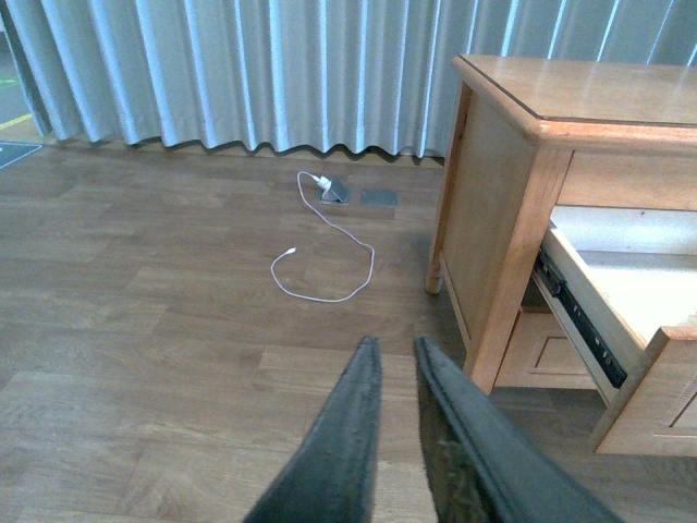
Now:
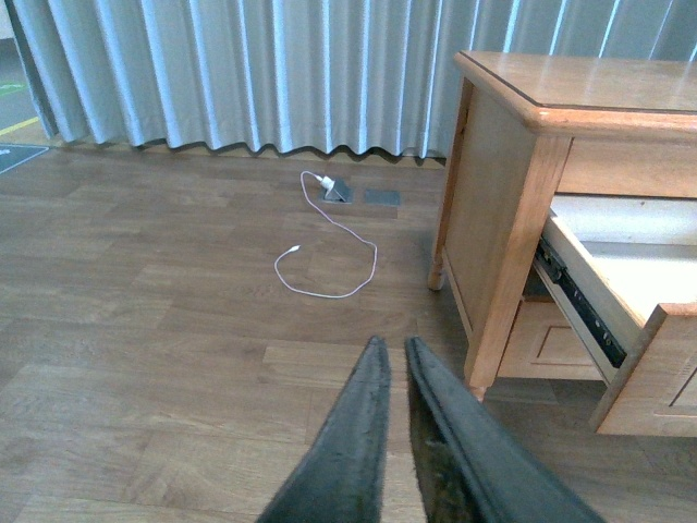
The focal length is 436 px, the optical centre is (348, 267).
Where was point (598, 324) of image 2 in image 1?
[597, 341]
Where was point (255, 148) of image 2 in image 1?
[251, 147]
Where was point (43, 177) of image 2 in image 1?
[36, 176]
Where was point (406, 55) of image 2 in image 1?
[404, 53]
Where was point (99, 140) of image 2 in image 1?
[93, 138]
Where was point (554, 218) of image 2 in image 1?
[554, 230]
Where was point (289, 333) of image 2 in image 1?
[285, 339]
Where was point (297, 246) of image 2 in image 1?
[294, 248]
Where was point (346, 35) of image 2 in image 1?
[343, 33]
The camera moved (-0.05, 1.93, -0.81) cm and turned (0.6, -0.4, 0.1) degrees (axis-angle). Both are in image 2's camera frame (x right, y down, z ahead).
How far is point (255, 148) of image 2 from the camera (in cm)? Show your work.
In image 1: (251, 147)
Lens distortion: small
Corrected for the turn = (251, 147) rotated by (-0.6, 0.4, -0.1) degrees = (254, 152)
Parallax in y = 152 - 148 = 4 px, too small to triangulate
Depth ≈ 182.9 cm
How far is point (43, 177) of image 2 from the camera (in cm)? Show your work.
In image 1: (36, 176)
Lens distortion: small
Corrected for the turn = (36, 176) rotated by (-0.6, 0.4, -0.1) degrees = (41, 182)
Parallax in y = 182 - 177 = 5 px, too small to triangulate
Depth ≈ 161.4 cm
